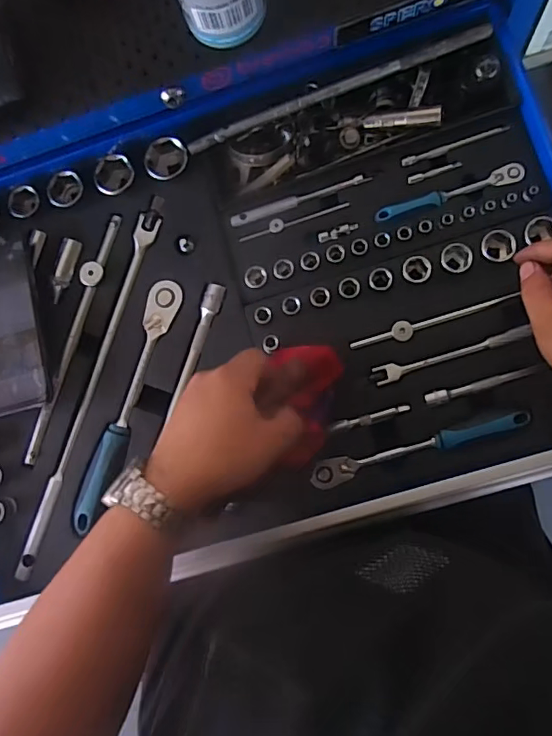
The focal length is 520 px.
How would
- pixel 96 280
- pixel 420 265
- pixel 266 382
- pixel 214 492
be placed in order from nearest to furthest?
pixel 214 492 → pixel 266 382 → pixel 420 265 → pixel 96 280

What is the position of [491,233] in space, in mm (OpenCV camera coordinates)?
(182, -114, 439)

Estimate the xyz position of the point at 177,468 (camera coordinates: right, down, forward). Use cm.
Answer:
(-6.4, 6.7, 34.3)

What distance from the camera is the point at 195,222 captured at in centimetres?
49.2

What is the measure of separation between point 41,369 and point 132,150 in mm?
218

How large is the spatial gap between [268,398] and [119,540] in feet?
0.471

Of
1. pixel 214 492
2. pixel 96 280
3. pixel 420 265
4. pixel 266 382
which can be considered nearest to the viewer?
pixel 214 492

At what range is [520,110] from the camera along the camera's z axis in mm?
456

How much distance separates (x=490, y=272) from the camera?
434mm

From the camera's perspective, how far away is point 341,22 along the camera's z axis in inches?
16.69

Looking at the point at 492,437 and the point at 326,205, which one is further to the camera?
the point at 326,205

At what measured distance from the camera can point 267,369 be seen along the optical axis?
39.9 cm

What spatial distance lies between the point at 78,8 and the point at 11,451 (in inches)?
15.09

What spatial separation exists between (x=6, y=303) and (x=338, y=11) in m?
0.379

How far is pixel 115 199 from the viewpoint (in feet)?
1.643

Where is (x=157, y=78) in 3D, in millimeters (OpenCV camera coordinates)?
(-98, -238, 433)

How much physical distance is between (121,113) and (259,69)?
5.91 inches

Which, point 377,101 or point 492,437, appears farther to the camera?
point 377,101

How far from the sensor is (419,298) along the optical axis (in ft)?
1.465

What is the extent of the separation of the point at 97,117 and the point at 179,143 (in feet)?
0.296

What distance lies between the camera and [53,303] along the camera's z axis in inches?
19.87

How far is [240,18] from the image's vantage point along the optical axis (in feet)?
1.283

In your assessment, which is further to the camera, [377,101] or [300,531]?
[377,101]
